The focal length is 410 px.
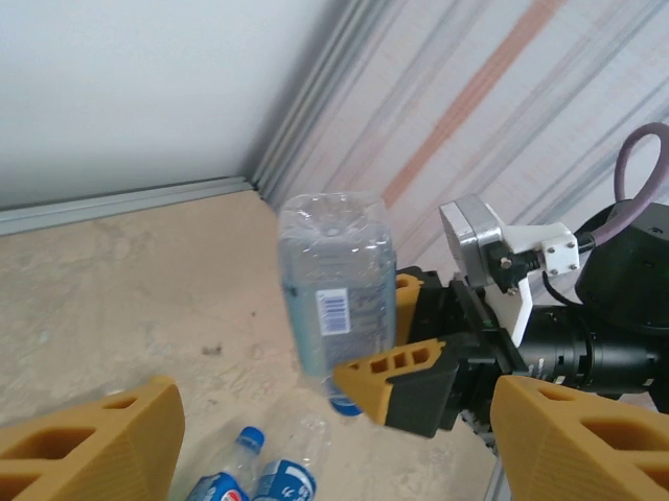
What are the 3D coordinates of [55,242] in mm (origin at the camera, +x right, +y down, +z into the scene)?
(-373, -7, 548)

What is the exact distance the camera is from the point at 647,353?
246 millimetres

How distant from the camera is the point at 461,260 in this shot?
22.6 cm

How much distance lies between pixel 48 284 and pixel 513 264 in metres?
0.54

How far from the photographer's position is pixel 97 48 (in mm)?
523

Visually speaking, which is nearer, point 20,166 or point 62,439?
point 62,439

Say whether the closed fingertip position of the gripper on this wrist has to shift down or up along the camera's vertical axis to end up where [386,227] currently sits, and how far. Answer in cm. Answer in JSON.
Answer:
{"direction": "up", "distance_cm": 4.5}

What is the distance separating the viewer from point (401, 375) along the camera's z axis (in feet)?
0.72

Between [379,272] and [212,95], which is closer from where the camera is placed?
[379,272]

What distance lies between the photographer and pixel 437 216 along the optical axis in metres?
0.75

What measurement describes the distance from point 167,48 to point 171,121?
13.7 centimetres

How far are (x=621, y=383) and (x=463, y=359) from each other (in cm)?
11.6

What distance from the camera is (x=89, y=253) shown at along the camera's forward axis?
22.22 inches

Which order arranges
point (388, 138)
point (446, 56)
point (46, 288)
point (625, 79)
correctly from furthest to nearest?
point (388, 138), point (446, 56), point (625, 79), point (46, 288)

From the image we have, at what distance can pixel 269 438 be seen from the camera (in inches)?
20.44

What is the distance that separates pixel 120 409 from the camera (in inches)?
3.04

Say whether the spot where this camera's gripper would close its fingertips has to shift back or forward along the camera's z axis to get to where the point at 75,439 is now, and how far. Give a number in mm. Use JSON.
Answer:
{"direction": "back", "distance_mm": 23}

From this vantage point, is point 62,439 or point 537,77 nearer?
point 62,439

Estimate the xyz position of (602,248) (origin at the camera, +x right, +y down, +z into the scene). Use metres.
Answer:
(0.156, 0.001, 0.232)

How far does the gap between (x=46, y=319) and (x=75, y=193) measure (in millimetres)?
275

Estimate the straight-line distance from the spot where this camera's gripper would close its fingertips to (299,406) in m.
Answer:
0.52

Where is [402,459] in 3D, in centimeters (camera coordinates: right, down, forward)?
(10.9, 31.9, 60.8)

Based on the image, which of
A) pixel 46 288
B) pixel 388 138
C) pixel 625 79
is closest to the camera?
pixel 46 288

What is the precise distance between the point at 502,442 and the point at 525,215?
2.138 feet

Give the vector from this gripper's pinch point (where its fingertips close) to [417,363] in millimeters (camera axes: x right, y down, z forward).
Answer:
(47, 29, 129)

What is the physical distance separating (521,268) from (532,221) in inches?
20.39

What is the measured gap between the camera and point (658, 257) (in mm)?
212
